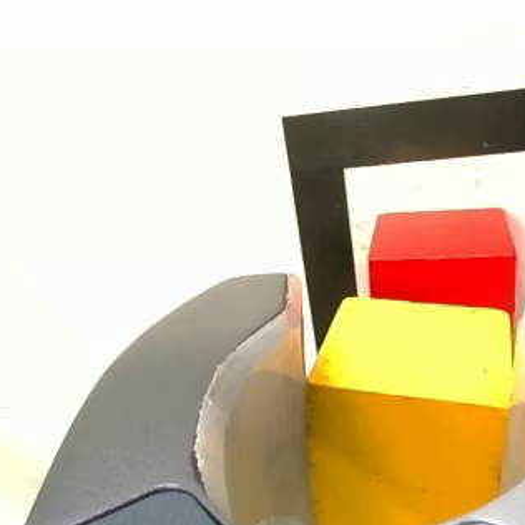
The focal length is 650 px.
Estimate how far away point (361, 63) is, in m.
0.193
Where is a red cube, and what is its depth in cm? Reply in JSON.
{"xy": [444, 256], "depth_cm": 17.7}
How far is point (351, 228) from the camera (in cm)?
21.9
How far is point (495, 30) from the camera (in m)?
0.182
